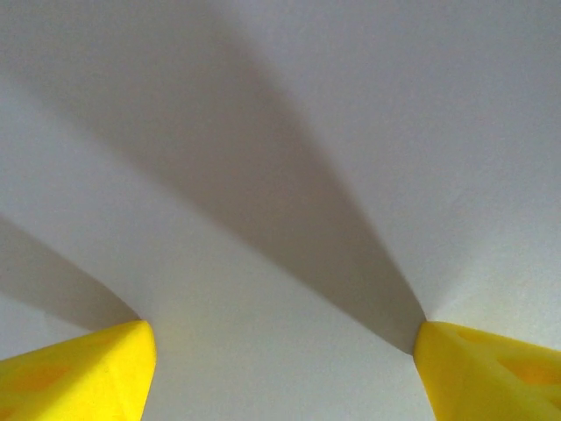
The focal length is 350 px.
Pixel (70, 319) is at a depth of 9.4 cm.
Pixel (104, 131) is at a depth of 7.5 cm.
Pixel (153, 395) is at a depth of 10.3 cm.
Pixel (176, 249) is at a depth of 8.5 cm.
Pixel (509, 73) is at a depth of 6.8 cm.
